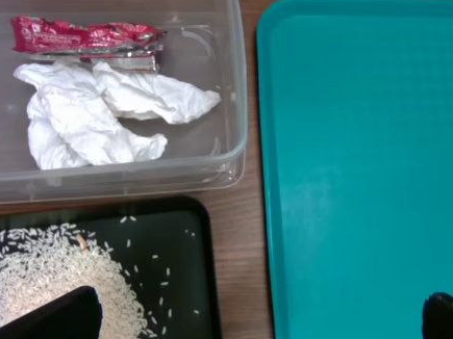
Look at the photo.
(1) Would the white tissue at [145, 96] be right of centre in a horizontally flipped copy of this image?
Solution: yes
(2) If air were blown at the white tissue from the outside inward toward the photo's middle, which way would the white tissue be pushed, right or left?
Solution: right
